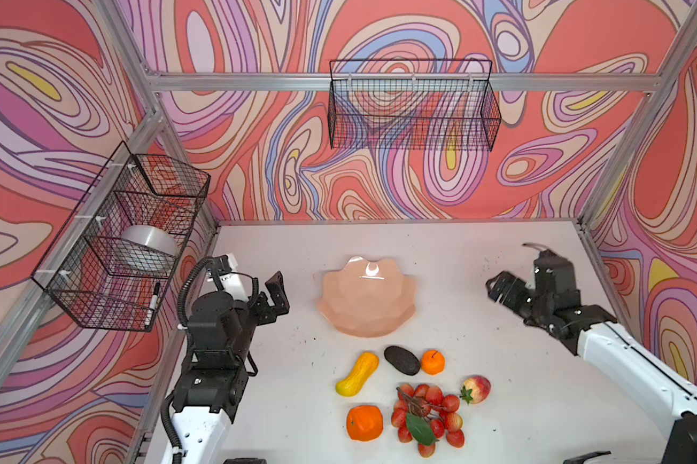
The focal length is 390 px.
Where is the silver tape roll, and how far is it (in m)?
(153, 235), 0.762 m
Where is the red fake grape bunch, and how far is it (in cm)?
(424, 414), 82.2 cm
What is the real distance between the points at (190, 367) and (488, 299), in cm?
55.9
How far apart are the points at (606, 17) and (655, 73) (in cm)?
20.2
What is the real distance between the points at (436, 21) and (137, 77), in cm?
68.4
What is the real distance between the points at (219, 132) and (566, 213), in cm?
108.3
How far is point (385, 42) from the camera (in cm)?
89.0
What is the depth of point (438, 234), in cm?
124.3
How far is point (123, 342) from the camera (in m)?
0.856
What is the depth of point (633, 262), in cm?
105.4
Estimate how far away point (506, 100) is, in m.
0.994
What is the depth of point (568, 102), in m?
0.996
